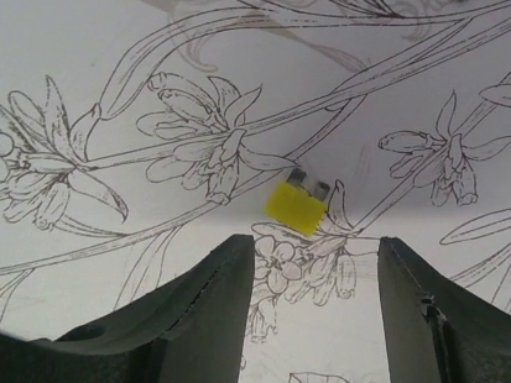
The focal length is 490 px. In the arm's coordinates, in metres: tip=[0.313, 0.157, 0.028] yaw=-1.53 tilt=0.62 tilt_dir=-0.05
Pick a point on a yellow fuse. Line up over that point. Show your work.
Yellow fuse: pixel (295, 206)
Going straight down, the gripper lands at: (303, 228)
Error right in the picture ≈ -0.003 m
Error up in the picture ≈ 0.007 m
Picture right, in the arm's axes = (cos(yaw), sin(yaw)) = (cos(-1.53), sin(-1.53)) = (0.041, -0.999)
Picture up, in the arm's axes = (-sin(yaw), cos(yaw)) = (0.999, 0.041)
Move = error right · picture right + error up · picture up = -0.003 · (0.041, -0.999) + 0.007 · (0.999, 0.041) = (0.007, 0.003) m
Target = tip + move = (0.313, 0.157) + (0.007, 0.003) = (0.320, 0.160) m
Length of the move = √(0.007² + 0.003²) = 0.008 m
Lined up before the move (within 0.02 m)? 0.008 < 0.02, so yes
